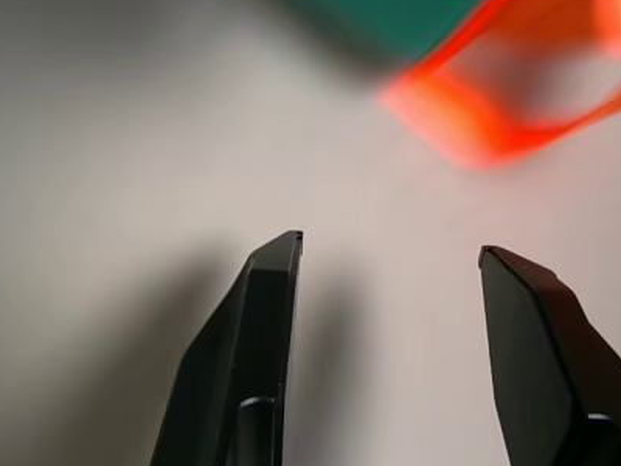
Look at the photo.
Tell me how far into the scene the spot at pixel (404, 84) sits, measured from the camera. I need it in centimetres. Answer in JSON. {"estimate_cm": 20.7}
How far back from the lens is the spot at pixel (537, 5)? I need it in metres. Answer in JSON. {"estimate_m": 0.169}
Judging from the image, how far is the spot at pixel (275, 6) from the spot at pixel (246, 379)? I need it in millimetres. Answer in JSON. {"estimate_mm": 147}
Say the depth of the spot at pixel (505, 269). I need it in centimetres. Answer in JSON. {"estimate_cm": 11.4}
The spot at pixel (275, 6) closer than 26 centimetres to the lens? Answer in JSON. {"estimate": true}
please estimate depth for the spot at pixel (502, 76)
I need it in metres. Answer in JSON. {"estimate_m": 0.208}
